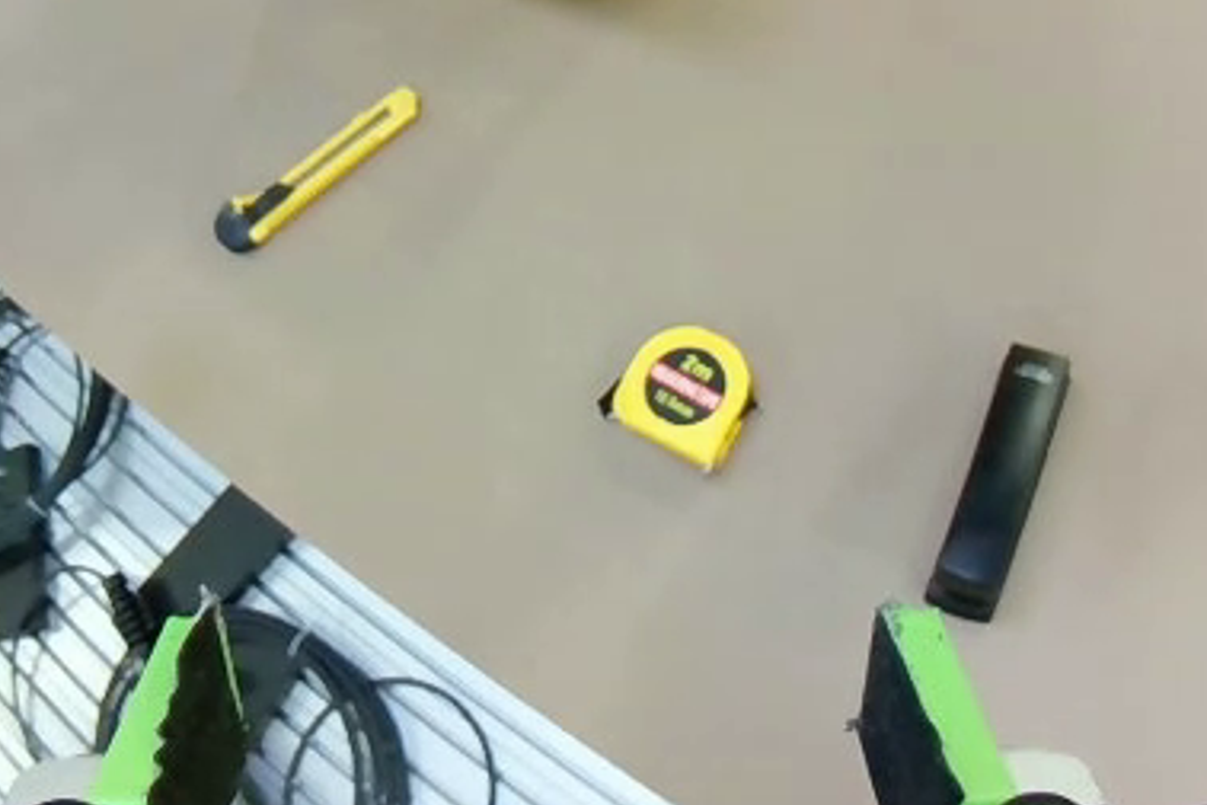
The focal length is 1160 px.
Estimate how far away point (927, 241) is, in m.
0.547
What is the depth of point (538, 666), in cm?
53.1
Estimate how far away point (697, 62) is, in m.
0.625
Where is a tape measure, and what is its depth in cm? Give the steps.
Location: (688, 391)
Edges: (655, 443), (717, 335)
Size in pixels = sqrt((717 - 655)**2 + (443 - 335)**2) = 125 px
Physical size ~ 5.8 cm
Depth = focal length * physical size / size in pixels = 1160 * 5.8 / 125 = 53.8 cm
